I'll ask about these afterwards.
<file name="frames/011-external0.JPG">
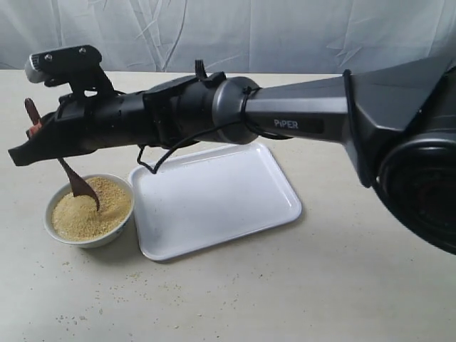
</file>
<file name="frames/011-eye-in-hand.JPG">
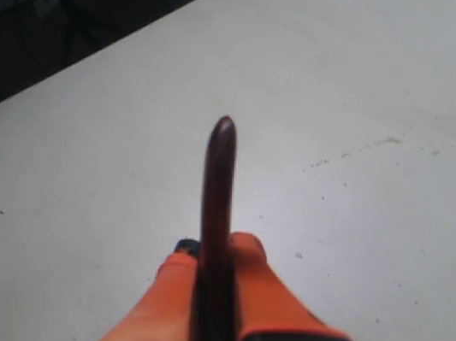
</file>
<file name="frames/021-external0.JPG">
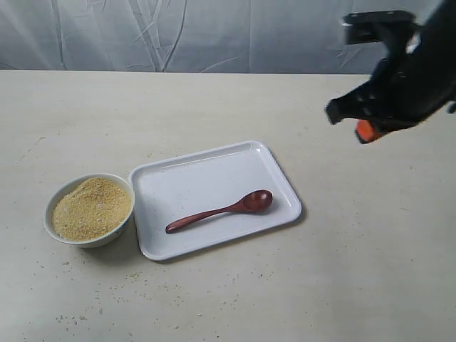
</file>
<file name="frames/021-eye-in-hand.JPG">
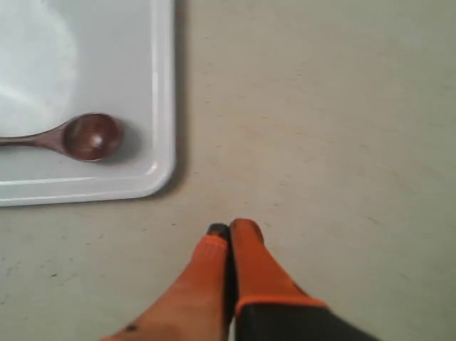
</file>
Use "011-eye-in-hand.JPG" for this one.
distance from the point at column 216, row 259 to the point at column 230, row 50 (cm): 42.0
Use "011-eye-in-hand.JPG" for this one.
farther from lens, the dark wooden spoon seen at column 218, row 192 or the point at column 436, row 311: point at column 436, row 311
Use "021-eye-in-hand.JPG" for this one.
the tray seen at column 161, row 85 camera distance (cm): 29.5
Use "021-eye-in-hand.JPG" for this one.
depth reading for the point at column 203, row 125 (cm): 29.5
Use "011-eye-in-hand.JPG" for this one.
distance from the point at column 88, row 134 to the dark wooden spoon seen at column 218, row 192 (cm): 39.6
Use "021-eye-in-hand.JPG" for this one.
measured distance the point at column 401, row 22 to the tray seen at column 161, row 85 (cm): 20.2
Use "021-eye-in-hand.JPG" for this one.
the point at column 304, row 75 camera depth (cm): 29.0
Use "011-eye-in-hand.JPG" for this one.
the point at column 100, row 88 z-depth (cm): 51.0
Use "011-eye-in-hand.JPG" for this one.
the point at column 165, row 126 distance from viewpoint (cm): 42.5
